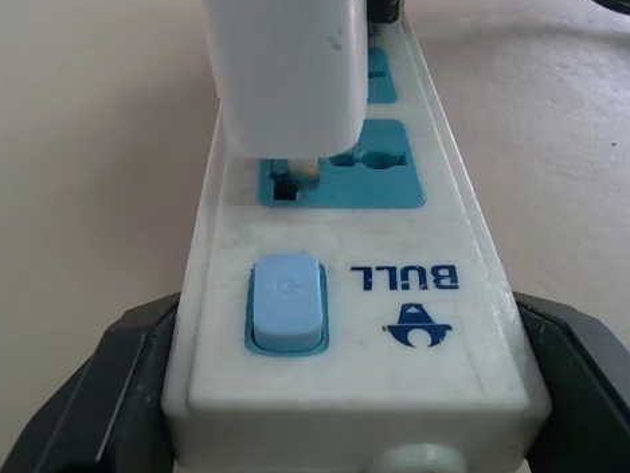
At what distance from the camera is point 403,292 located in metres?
0.090

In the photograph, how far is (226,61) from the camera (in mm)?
80

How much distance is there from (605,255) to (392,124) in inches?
2.85

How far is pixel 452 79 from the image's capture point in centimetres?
21.4

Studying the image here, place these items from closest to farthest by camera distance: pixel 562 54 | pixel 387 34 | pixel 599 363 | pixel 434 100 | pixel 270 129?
pixel 599 363
pixel 270 129
pixel 434 100
pixel 387 34
pixel 562 54

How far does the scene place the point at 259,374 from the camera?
7.6 centimetres

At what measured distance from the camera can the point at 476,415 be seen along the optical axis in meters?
0.075

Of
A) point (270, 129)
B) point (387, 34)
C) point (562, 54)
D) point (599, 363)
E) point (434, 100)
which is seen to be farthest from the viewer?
point (562, 54)

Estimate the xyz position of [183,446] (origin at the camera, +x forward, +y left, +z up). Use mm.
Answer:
(78, 20, -32)

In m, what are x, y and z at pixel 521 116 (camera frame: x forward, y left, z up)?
(0.199, -0.075, 0.044)

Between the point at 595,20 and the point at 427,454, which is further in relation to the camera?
the point at 595,20

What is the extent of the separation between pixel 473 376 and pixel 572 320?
18 mm

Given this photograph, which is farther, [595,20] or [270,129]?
[595,20]

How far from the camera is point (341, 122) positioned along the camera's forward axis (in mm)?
91

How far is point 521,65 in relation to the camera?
0.740 ft

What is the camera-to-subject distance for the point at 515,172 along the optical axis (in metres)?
0.174

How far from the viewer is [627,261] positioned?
0.484 feet

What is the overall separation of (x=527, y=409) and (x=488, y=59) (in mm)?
187

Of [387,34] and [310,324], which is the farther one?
[387,34]

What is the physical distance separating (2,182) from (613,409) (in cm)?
16.4

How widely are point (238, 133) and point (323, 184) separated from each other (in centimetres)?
2.5

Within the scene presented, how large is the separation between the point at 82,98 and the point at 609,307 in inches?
7.11

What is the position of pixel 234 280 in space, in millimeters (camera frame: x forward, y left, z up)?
(90, 14, -8)
